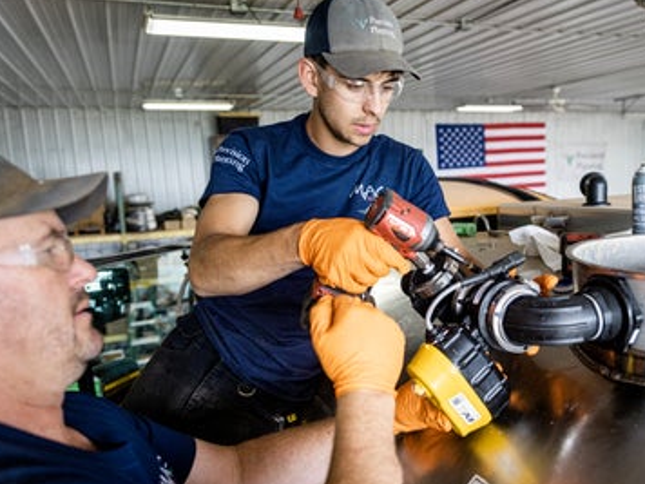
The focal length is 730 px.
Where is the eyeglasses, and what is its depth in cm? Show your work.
Pixel: (361, 87)
Endpoints: (323, 78), (399, 93)
Size in pixels = √((399 − 323)² + (93 − 78)²) = 77 px
True size ≈ 16.9 cm
Distance from the camera = focal length × true size ÷ size in pixels = 730 × 16.9 ÷ 77 = 160.2 cm
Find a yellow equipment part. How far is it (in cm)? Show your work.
Pixel: (448, 390)
Endpoints: (417, 350), (479, 428)
Size in pixels = √((479 − 417)² + (428 − 350)²) = 100 px
True size ≈ 16.0 cm
Distance from the camera = focal length × true size ÷ size in pixels = 730 × 16.0 ÷ 100 = 116.8 cm
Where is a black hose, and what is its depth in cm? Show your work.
Pixel: (577, 316)
Endpoints: (502, 321), (638, 310)
Size in pixels = √((638 − 502)² + (321 − 310)²) = 136 px
True size ≈ 22.7 cm
Distance from the camera = focal length × true size ÷ size in pixels = 730 × 22.7 ÷ 136 = 121.8 cm
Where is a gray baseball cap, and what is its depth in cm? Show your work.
Pixel: (356, 35)
Endpoints: (310, 17), (417, 73)
Size in pixels = √((417 − 310)² + (73 − 17)²) = 121 px
True size ≈ 25.5 cm
Distance from the camera = focal length × true size ÷ size in pixels = 730 × 25.5 ÷ 121 = 153.8 cm
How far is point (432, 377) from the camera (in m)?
1.16
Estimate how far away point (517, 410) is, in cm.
132.4
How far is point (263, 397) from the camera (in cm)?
179.8
